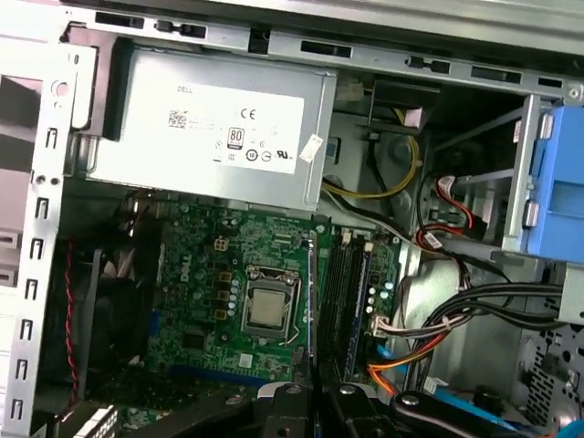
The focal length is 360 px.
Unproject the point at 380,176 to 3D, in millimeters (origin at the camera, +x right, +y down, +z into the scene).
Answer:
(88, -46, 352)

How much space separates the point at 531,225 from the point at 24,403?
0.959 ft

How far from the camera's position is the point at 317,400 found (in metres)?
0.11

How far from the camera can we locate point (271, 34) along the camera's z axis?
0.19 m

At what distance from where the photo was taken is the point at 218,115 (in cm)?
20.2

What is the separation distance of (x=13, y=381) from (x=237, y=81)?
20.4 centimetres

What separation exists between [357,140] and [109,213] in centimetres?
22.8

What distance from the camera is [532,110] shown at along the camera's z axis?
193 mm

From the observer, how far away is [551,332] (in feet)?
1.09

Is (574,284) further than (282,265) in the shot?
No

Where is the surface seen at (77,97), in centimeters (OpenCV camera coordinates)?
(-11.4, -6.8, 19.1)

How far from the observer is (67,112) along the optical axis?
19.1 centimetres

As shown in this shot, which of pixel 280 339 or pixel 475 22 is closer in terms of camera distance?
pixel 475 22

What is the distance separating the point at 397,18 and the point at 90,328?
236mm

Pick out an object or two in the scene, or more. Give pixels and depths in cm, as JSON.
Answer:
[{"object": "green motherboard", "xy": [227, 274], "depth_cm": 34.1}]

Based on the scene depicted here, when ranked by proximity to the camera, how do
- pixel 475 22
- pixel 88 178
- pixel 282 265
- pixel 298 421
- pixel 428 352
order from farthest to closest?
pixel 282 265
pixel 428 352
pixel 88 178
pixel 475 22
pixel 298 421

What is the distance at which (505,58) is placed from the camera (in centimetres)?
18.7

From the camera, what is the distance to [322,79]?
200 mm
